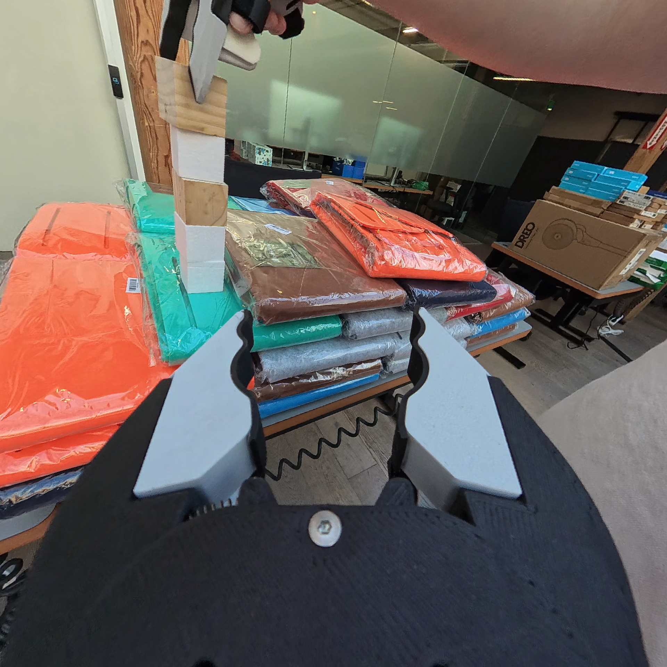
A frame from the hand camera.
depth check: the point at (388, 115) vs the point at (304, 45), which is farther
point at (388, 115)
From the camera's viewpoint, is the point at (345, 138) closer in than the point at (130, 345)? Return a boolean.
False
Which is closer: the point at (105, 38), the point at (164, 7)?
point at (164, 7)
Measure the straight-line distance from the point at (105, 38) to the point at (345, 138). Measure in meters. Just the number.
1.83
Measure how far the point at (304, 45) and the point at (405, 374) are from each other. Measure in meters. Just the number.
2.76
